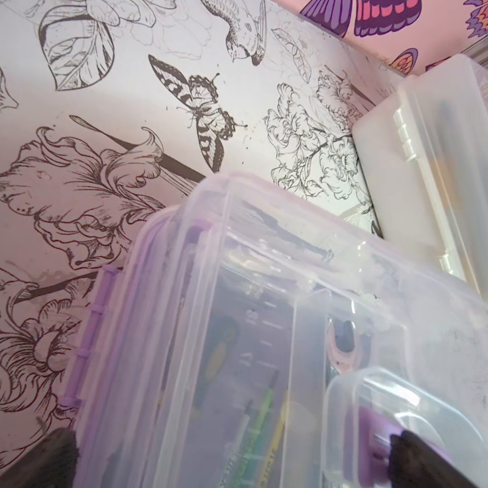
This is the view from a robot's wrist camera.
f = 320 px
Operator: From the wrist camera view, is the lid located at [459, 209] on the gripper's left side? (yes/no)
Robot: No
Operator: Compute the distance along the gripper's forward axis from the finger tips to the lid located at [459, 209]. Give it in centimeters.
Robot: 25.8 cm
